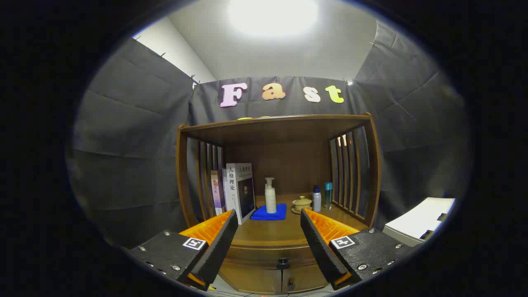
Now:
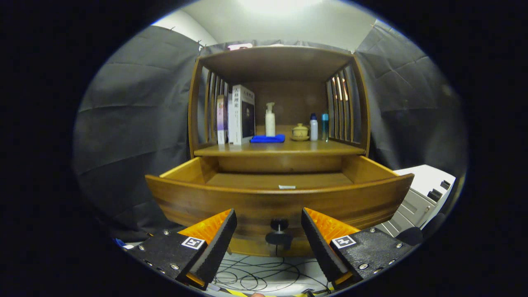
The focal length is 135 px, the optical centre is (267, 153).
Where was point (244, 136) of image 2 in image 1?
[244, 215]
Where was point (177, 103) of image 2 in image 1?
[171, 157]
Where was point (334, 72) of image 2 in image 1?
[340, 133]
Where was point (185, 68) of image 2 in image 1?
[179, 112]
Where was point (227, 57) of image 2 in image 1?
[219, 129]
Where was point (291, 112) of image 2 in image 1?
[292, 178]
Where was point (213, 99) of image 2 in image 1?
[206, 173]
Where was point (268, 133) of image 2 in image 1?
[269, 209]
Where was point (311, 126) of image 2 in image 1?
[314, 198]
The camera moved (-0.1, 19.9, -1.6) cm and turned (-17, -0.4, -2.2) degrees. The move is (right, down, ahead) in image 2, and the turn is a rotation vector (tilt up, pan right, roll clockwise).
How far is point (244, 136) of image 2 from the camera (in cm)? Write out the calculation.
Same point in image 1: (244, 215)
Lens distortion: too large to triangulate
Depth ≈ 52.8 cm
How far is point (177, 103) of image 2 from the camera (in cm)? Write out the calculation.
Same point in image 1: (171, 157)
Lens distortion: too large to triangulate
Depth ≈ 81.5 cm
